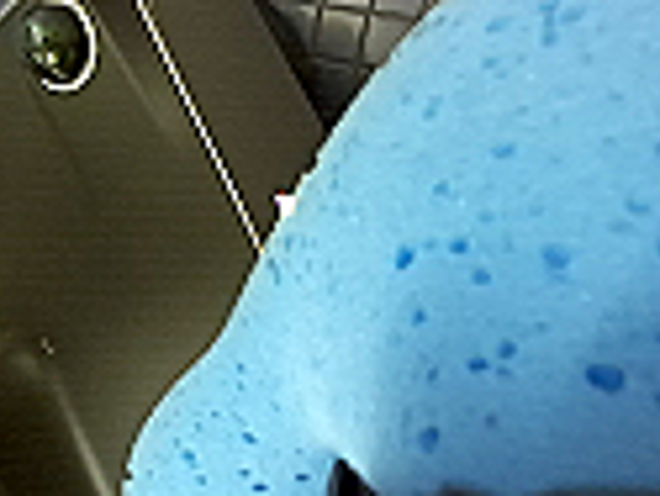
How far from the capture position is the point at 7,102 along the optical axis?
0.28m

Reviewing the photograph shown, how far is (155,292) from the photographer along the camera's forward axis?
10.45 inches

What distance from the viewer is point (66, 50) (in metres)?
0.25

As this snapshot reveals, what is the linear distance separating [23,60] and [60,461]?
0.25 meters

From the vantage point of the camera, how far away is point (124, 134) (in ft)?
0.84

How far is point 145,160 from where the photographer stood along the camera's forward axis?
0.838 feet

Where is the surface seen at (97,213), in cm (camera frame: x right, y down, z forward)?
(-14.0, -2.1, 27.2)

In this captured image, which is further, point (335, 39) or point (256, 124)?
point (335, 39)

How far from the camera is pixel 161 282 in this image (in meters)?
0.26

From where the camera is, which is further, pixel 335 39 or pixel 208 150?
pixel 335 39

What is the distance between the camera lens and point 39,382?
0.30m

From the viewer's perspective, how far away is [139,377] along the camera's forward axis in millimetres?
277

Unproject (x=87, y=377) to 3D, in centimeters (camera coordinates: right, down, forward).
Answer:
(-15.8, 8.4, 29.2)

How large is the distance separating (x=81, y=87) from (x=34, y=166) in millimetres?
66

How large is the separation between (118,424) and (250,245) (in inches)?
6.10

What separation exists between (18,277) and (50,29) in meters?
0.16

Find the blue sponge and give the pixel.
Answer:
[514,266]
